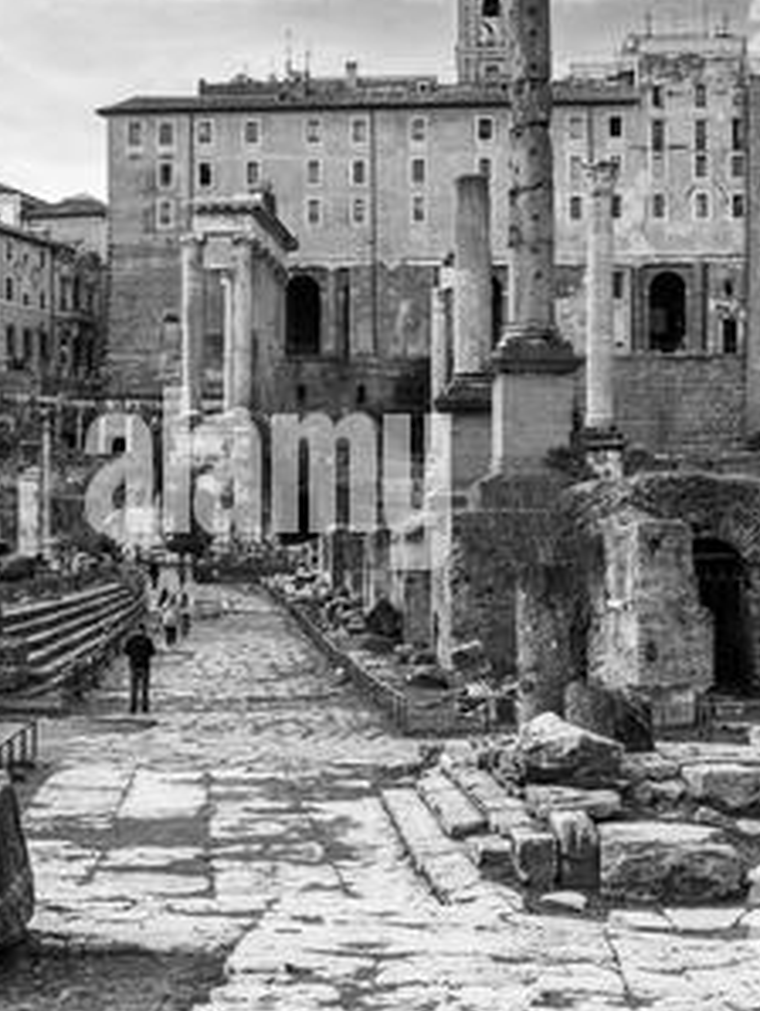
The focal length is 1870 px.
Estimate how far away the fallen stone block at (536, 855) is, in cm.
976.6
